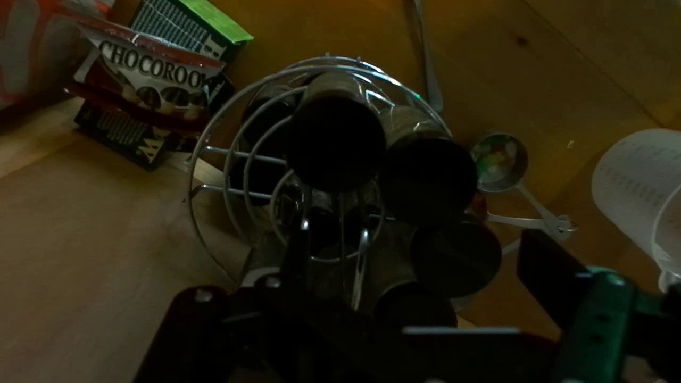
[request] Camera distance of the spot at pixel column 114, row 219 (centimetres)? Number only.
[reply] 27.9
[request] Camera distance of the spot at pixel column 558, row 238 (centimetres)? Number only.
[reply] 43.3
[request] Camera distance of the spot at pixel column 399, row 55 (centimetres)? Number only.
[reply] 38.0
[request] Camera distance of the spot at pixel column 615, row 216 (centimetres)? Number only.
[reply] 39.0
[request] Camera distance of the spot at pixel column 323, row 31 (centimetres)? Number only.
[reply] 37.1
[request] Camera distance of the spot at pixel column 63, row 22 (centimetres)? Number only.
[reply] 27.1
